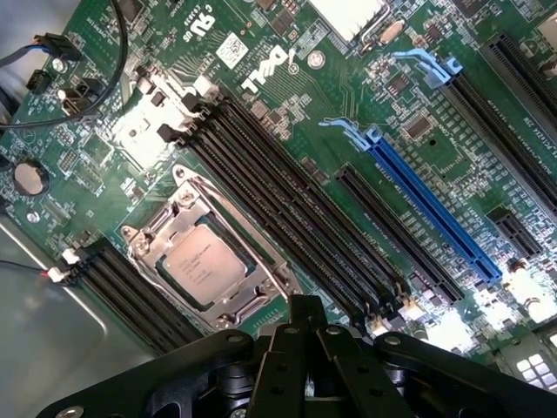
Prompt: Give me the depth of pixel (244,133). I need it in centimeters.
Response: 17.9

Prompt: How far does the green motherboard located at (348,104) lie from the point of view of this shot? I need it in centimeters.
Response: 16.5

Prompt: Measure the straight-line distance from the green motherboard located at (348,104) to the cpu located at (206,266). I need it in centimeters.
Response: 11.8

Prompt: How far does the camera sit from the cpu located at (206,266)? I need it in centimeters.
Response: 20.1

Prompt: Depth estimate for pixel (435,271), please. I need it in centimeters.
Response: 17.0

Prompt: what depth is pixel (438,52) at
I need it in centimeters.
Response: 15.0

